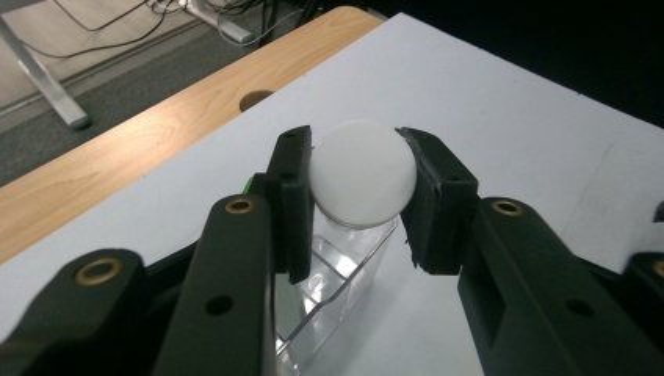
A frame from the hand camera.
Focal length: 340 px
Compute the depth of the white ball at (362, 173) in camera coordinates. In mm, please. Somewhere near 99 mm.
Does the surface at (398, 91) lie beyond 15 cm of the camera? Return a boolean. true
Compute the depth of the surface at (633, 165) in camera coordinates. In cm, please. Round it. It's 33 cm away.
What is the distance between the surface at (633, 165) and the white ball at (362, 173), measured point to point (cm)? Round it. Estimated: 36 cm.
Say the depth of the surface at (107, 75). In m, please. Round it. Roughly 1.37 m from the viewpoint.
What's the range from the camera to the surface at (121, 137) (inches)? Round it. Around 14 in.
